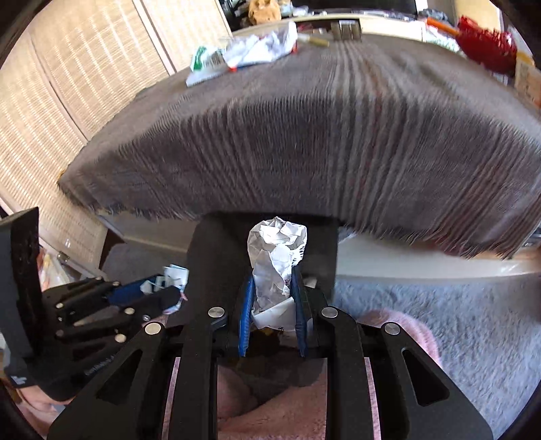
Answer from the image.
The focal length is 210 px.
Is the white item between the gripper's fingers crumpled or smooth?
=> Crumpled
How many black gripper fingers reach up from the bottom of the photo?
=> There are two black gripper fingers.
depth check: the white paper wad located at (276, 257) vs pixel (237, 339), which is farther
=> the white paper wad located at (276, 257)
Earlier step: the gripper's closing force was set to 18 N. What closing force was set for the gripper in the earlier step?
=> The closing force was set to 18 N.
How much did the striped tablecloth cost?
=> Can't tell from the photo
